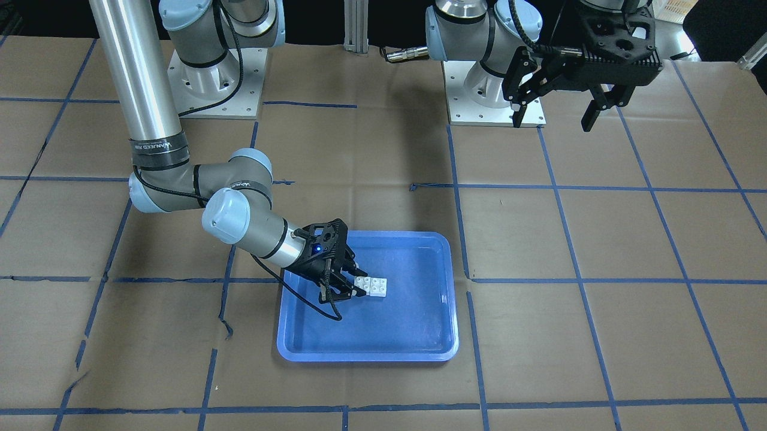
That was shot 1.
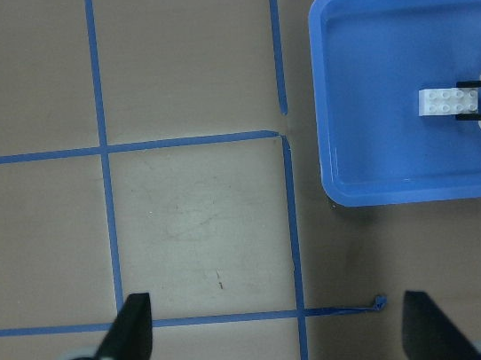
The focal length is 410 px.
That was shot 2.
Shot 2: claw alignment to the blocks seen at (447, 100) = Right: 9.0 inches; up: 3.0 inches.
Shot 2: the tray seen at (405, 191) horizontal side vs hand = Right.
